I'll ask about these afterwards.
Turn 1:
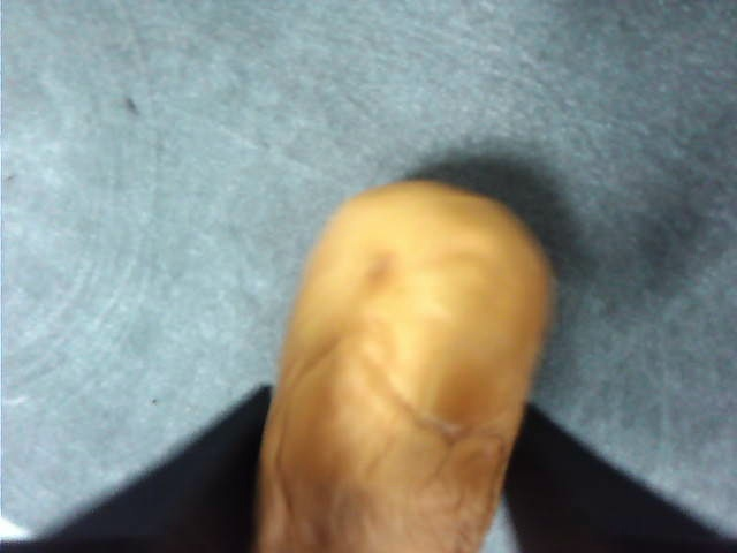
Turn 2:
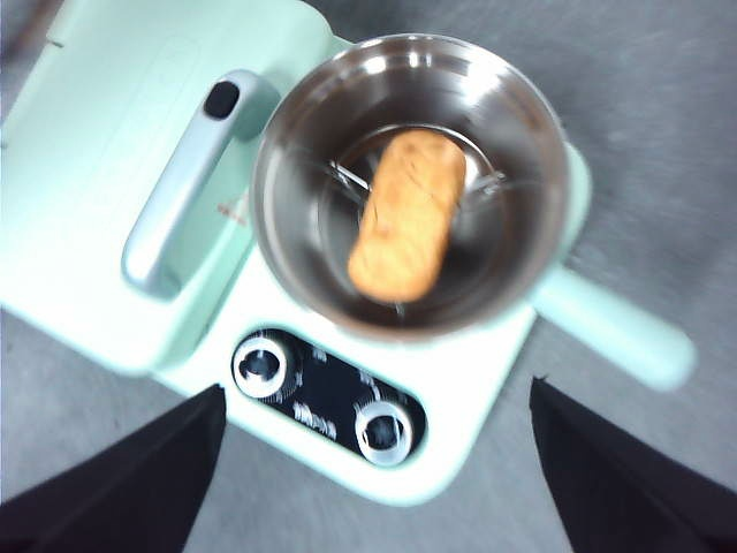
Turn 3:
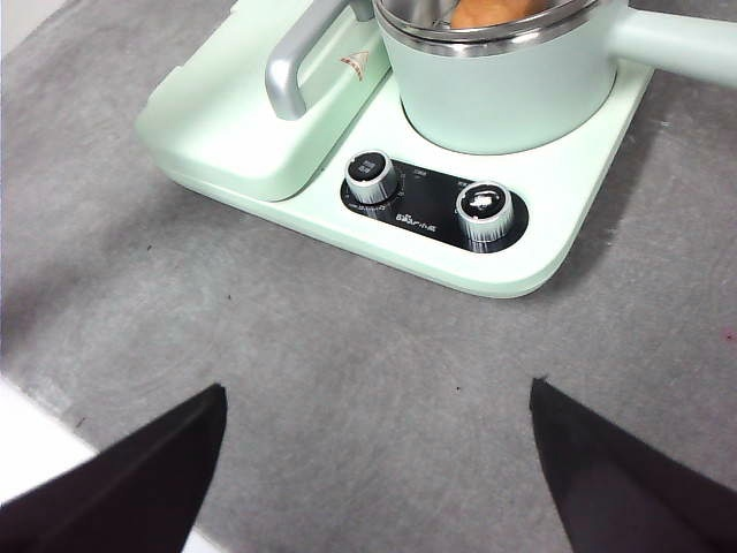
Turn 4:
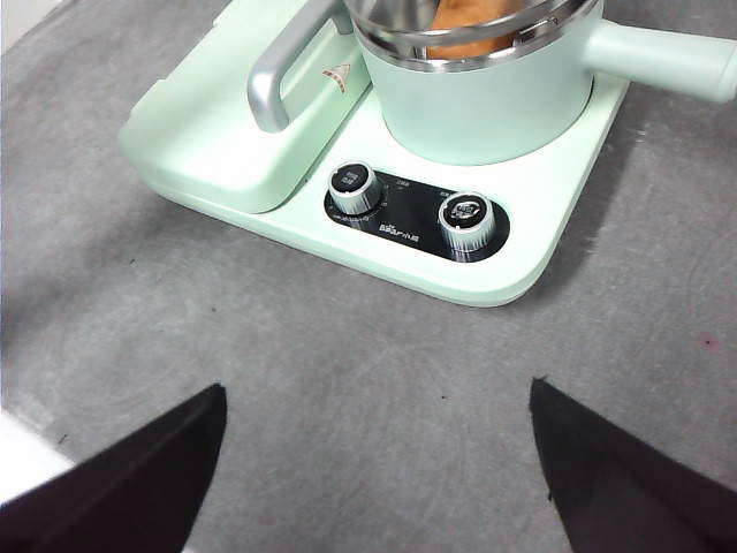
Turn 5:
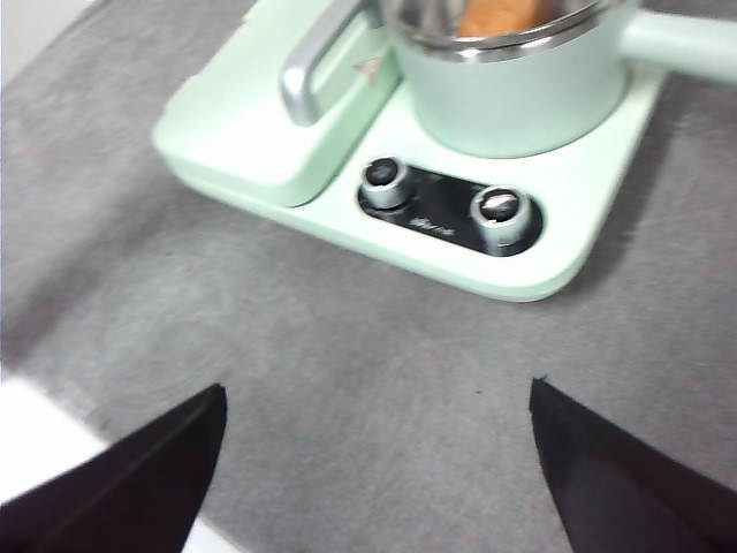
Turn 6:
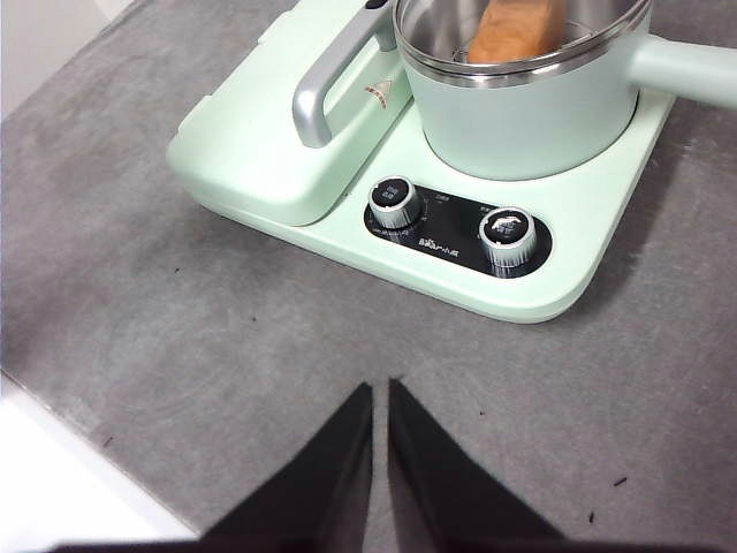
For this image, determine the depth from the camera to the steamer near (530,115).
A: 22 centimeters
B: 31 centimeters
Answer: B
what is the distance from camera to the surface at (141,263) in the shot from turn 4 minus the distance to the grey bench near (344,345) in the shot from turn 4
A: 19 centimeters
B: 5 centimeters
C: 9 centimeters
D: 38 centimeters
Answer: C
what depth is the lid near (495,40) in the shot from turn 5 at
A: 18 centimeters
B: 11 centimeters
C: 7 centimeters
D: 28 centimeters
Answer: D
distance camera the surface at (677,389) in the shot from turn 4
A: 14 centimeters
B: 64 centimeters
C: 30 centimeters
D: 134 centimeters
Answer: C
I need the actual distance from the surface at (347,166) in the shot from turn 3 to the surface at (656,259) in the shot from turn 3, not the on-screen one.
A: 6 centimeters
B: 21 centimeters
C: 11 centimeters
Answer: B
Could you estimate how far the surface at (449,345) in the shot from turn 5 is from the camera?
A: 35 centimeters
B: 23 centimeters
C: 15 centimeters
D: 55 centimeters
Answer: A
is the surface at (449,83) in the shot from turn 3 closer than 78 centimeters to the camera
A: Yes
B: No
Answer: A
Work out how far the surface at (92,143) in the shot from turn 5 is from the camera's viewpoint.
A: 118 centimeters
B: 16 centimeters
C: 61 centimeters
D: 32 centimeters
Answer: C
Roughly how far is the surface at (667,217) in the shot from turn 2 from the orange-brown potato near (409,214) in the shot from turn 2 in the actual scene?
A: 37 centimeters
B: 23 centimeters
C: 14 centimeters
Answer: B
